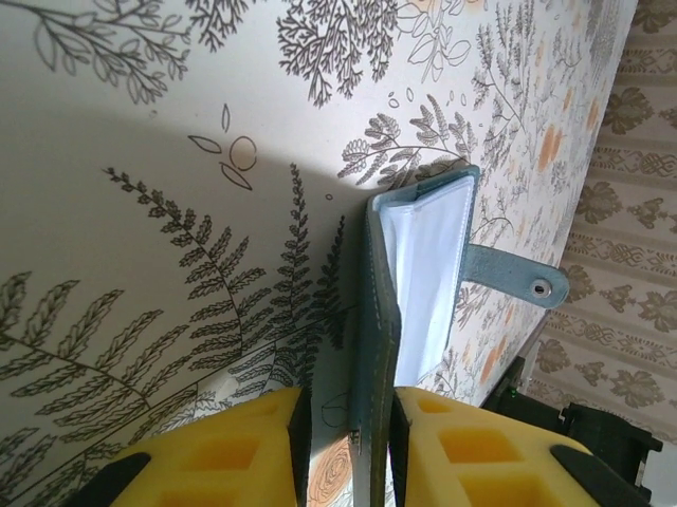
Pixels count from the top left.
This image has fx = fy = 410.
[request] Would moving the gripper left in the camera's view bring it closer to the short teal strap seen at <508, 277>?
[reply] no
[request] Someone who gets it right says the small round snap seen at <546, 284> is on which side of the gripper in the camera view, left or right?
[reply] right
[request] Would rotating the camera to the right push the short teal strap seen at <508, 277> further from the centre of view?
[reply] no
